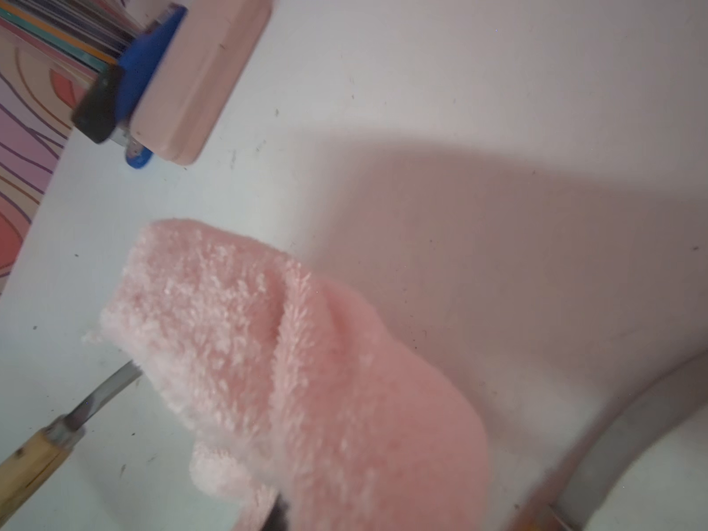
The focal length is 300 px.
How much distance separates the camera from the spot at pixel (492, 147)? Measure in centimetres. Looks like 17.9 cm.
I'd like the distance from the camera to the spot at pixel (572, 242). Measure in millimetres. Its depth is about 156 mm.
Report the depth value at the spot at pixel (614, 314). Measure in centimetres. It's 14.4 cm away.
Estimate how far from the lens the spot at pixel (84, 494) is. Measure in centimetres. Roughly 25.0 cm.
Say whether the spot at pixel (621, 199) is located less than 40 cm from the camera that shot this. yes
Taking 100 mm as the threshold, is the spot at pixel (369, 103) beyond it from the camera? yes
